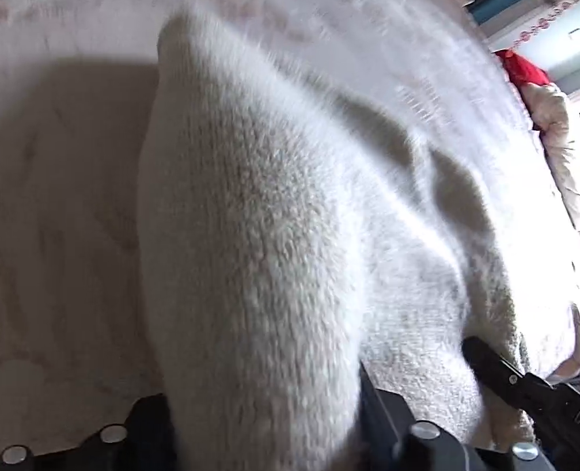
Report the depth value at the spot at pixel x=554, y=342. Use centimetres.
The spot at pixel x=554, y=342 sits about 49.0cm away.
What's the range from the camera to the spot at pixel x=109, y=241? Use centimetres.
14.4cm from the camera.
How far does the spot at pixel x=7, y=332 lie from the point of view of this shot? Use centimetres.
Estimated at 10.6cm.
Depth of the spot at pixel x=400, y=427 from the viewer? Use centimetres.
Roughly 7.6cm from the viewpoint.
Tell me how far into the scene the spot at pixel x=288, y=438 sits, measured from the camera. Use centimetres.
Looks like 7.2cm.
Let me know the depth of the spot at pixel x=559, y=162. Use centimetres.
It's roughly 140.0cm from the lens.
How far off is the spot at pixel x=245, y=380 from whoever took this picture? Use centimetres.
7.6cm.
